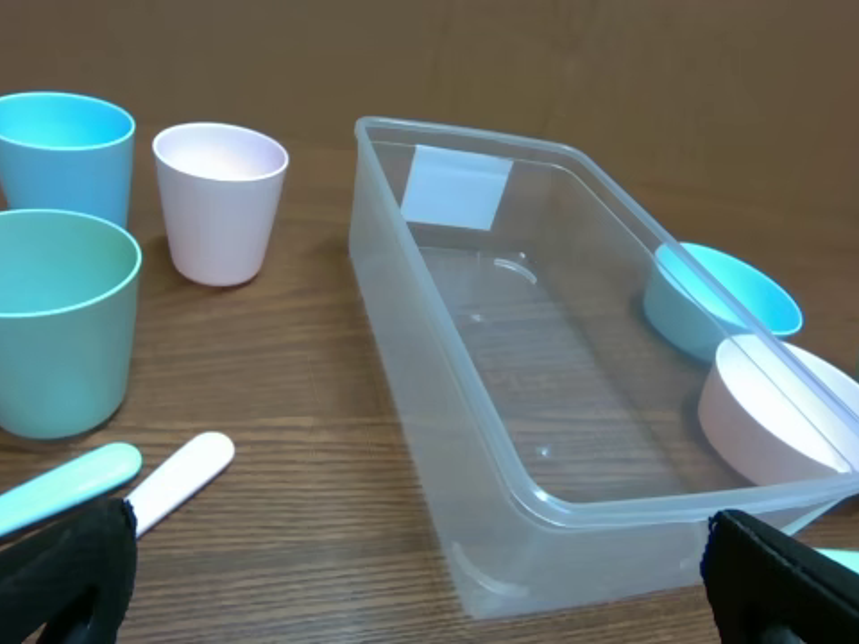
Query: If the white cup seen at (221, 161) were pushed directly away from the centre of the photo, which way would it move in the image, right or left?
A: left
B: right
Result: A
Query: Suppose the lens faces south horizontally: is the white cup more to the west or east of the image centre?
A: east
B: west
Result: A
